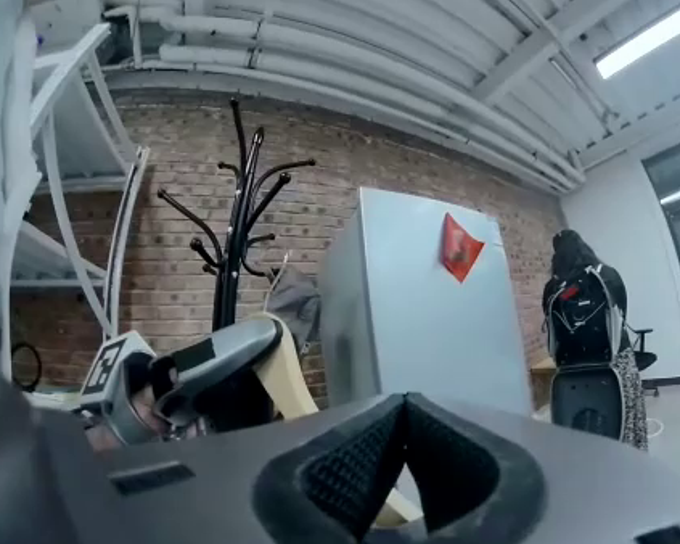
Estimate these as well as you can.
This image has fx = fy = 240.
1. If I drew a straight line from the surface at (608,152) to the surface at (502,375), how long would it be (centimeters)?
About 310.0 cm.
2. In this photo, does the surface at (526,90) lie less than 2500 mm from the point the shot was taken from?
Yes.
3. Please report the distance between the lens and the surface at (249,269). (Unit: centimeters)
About 58.3 cm.
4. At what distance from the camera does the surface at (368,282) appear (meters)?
About 0.507 m.
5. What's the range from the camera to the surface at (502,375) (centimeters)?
About 53.1 cm.
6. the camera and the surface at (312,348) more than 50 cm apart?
Yes.
